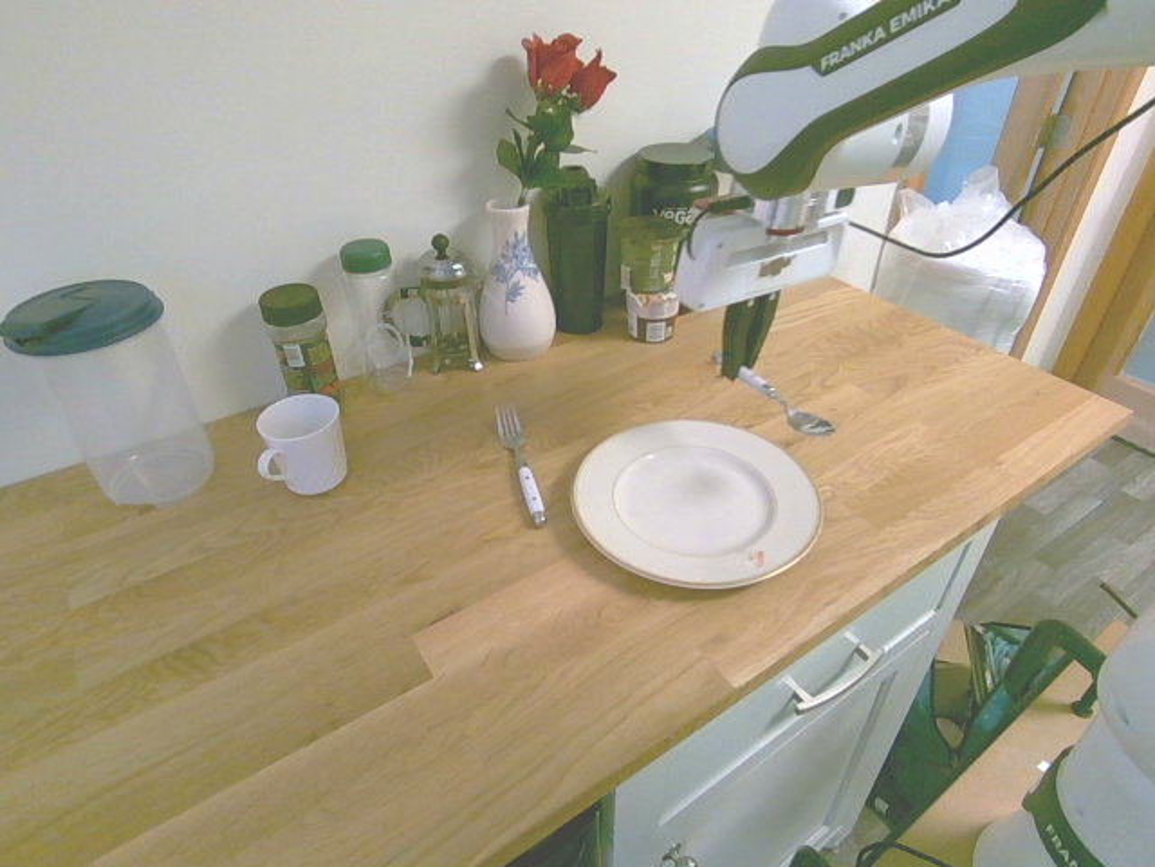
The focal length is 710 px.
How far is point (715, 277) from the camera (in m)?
0.637
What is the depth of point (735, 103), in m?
0.488
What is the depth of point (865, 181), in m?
0.524
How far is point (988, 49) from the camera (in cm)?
36.3
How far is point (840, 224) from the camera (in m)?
0.694
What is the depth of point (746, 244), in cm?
63.9
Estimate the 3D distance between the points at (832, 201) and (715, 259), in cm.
13.1
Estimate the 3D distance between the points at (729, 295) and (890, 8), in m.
0.288
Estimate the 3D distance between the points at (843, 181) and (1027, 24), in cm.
16.7
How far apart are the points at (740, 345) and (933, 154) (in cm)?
24.8
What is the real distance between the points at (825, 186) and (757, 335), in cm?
23.5
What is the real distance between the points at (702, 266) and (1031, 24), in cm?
30.2
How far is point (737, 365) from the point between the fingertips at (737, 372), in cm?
2.5
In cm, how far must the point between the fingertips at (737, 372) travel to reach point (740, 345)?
4.6
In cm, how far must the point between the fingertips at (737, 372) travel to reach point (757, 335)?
5.1
